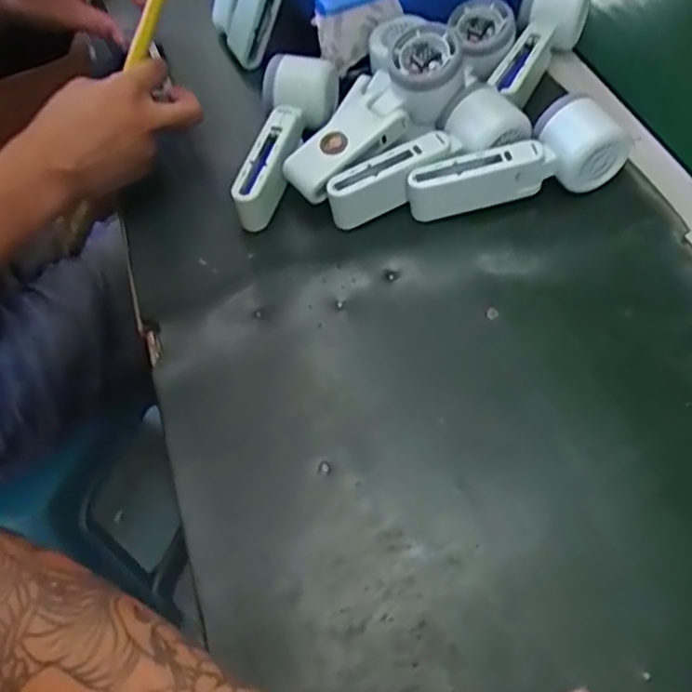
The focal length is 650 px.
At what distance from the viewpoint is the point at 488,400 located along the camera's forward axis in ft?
1.40

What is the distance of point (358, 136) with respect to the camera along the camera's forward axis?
511 millimetres

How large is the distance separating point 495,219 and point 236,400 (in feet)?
0.81

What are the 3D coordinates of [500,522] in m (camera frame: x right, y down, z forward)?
(0.091, 0.104, 0.379)

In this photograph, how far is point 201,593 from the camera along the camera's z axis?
1.219 feet

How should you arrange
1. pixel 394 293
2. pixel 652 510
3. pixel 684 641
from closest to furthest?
pixel 684 641 → pixel 652 510 → pixel 394 293

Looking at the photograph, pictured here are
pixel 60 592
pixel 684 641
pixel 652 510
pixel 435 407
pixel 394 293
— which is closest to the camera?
pixel 60 592

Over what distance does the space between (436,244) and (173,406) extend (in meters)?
0.23

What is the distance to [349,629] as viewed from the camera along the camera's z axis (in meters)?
0.36

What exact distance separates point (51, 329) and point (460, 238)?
399 millimetres

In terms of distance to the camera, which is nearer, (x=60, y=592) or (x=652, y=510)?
(x=60, y=592)

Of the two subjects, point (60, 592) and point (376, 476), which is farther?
point (376, 476)

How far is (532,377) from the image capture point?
429 millimetres

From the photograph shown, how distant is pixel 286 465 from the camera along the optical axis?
411 millimetres

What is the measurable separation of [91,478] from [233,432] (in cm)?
41.7

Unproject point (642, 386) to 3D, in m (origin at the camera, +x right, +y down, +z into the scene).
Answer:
(0.194, 0.026, 0.423)

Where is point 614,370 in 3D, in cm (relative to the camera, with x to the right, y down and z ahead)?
(17.8, 1.6, 42.8)

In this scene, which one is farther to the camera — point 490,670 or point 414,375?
point 414,375

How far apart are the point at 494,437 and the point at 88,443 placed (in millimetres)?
494

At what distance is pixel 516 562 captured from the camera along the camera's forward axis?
367 mm

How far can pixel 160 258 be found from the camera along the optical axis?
0.54m

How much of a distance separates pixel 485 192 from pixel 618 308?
5.18 inches

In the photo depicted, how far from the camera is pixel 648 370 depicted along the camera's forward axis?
16.87 inches
